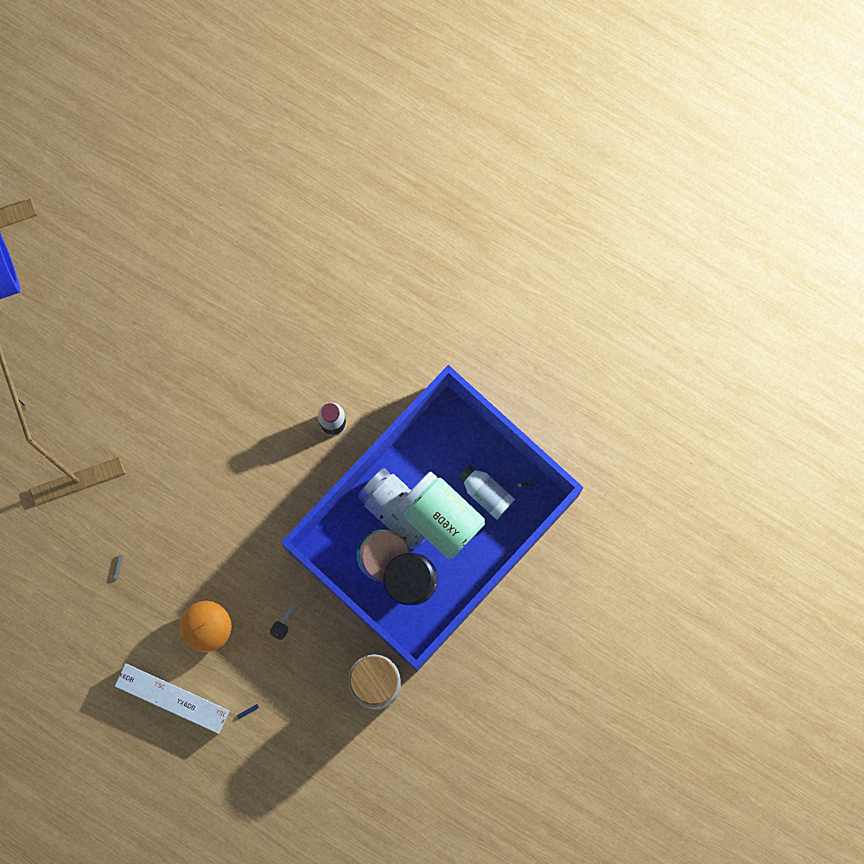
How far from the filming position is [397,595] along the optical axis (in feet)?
11.137

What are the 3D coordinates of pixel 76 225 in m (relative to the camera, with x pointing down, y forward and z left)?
(-0.354, 3.605, 0.611)

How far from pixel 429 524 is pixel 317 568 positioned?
0.645 ft

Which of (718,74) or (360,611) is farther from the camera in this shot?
(718,74)

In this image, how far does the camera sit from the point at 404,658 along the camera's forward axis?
3409 millimetres

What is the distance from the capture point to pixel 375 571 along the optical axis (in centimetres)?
342.9

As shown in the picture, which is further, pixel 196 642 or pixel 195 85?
pixel 195 85

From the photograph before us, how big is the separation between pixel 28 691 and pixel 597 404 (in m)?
1.065

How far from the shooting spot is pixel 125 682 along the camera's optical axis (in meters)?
3.442

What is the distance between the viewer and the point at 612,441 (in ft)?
11.640

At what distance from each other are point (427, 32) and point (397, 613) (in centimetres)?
101.5

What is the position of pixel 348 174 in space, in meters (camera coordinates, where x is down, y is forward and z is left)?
(-0.444, 3.621, 0.144)

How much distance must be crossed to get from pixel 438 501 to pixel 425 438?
0.201 metres

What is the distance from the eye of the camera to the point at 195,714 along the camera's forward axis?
343.4cm

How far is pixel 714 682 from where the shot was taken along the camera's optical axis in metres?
3.483

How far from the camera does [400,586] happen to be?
339.4cm

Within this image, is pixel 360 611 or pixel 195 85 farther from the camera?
pixel 195 85
